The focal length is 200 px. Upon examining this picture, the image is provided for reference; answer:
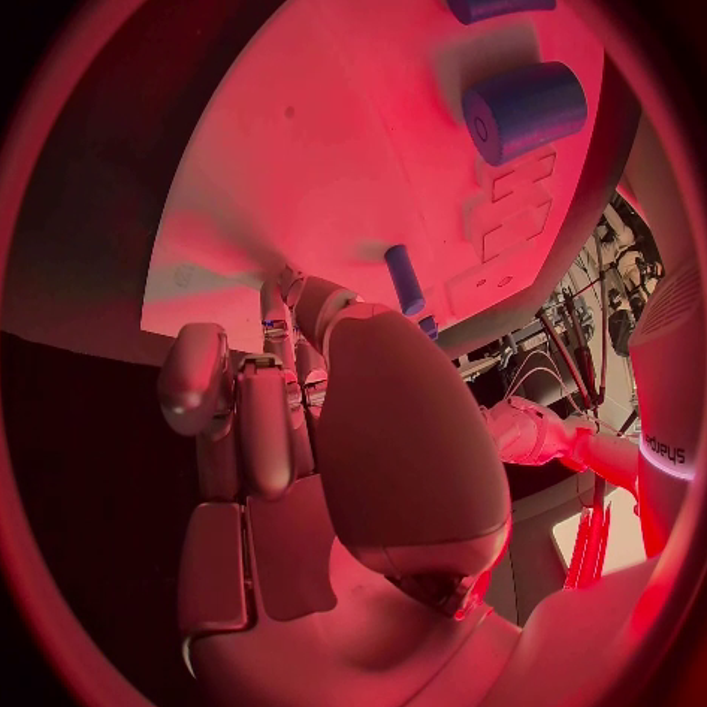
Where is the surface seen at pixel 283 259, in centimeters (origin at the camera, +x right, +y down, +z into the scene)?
(-4.8, -5.1, 12.6)

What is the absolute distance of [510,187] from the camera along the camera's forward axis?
0.091 metres

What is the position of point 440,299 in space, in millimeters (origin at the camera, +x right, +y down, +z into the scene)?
(108, -54, 234)

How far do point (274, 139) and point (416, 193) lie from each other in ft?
0.276

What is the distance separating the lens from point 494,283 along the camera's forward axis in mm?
218

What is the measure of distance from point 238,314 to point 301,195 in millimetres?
109

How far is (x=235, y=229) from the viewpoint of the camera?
9.4 cm

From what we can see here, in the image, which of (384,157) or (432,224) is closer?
(384,157)

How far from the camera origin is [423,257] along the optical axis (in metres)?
0.161

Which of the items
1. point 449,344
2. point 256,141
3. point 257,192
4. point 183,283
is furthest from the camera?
point 449,344

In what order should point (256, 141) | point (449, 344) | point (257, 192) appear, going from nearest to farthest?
point (256, 141) → point (257, 192) → point (449, 344)

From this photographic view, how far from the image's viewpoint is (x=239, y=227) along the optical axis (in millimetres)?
95

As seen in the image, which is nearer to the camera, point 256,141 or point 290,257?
point 256,141

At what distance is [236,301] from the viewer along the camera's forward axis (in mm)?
145

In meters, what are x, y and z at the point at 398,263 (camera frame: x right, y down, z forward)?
(0.030, -0.048, 0.127)

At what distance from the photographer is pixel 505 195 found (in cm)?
9.6

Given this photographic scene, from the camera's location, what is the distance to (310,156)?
0.247ft

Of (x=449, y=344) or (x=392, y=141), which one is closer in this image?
(x=392, y=141)

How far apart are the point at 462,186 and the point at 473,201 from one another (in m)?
0.018

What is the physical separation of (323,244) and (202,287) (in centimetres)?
9.3

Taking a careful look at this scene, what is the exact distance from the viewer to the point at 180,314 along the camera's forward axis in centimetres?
13.0

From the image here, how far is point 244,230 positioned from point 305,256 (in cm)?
4.4

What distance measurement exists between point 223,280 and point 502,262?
10.62 inches
